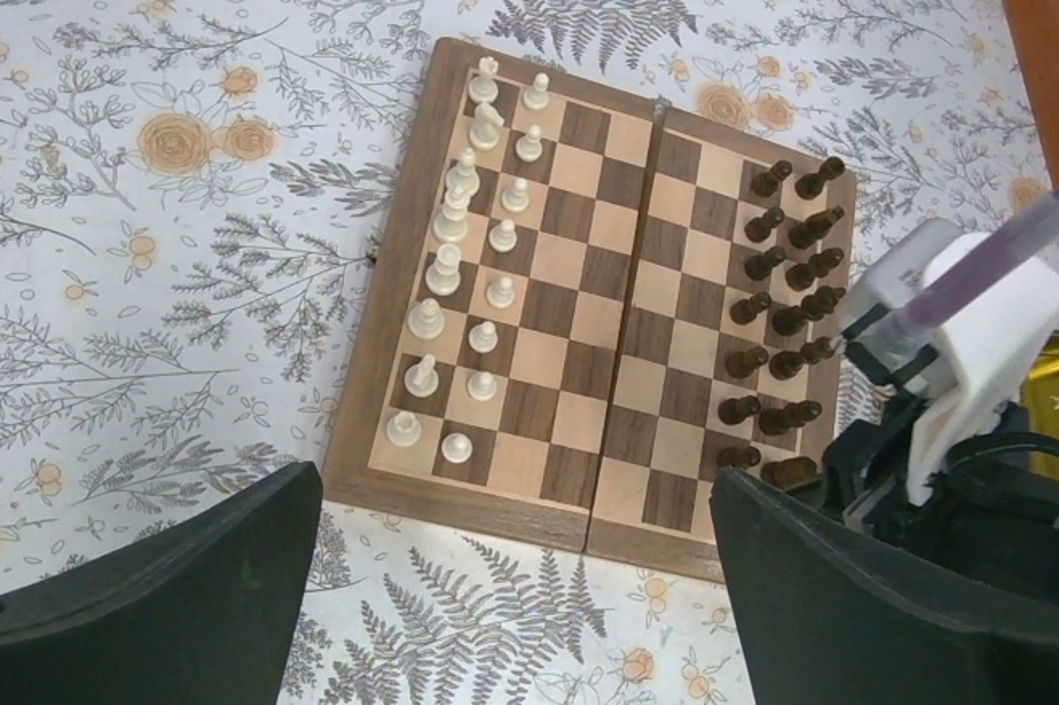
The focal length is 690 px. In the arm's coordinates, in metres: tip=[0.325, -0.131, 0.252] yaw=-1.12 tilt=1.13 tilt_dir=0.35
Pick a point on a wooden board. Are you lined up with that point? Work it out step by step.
Wooden board: at (669, 434)
Spot straight below the gripper: (427, 532)
Gap right in the image ~ 0.134 m
Gap up in the image ~ 0.056 m
Image right, in the arm's axes = (cos(yaw), sin(yaw)) = (cos(-1.12), sin(-1.12)) = (0.436, -0.900)
Image up, in the arm's axes = (-sin(yaw), cos(yaw)) = (0.900, 0.436)
Move = gap right * image right + gap up * image up = 0.134 * (0.436, -0.900) + 0.056 * (0.900, 0.436) = (0.109, -0.096) m
Goal = tip + move = (0.325, -0.131) + (0.109, -0.096) = (0.434, -0.227) m
Length of the move = sqrt(0.109**2 + (-0.096)**2) = 0.145 m
Lined up (within 0.02 m)? 0.145 >= 0.02, so no
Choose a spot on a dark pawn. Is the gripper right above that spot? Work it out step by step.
Dark pawn: at (812, 183)
Spot straight below the gripper: (427, 532)
Gap right in the image ~ 0.234 m
Gap up in the image ~ 0.222 m
Image right, in the arm's axes = (cos(yaw), sin(yaw)) = (cos(-1.12), sin(-1.12)) = (0.436, -0.900)
Image up, in the arm's axes = (-sin(yaw), cos(yaw)) = (0.900, 0.436)
Move = gap right * image right + gap up * image up = 0.234 * (0.436, -0.900) + 0.222 * (0.900, 0.436) = (0.302, -0.114) m
Goal = tip + move = (0.325, -0.131) + (0.302, -0.114) = (0.627, -0.245) m
Length of the move = sqrt(0.302**2 + (-0.114)**2) = 0.323 m
Lined up (within 0.02 m)? 0.323 >= 0.02, so no
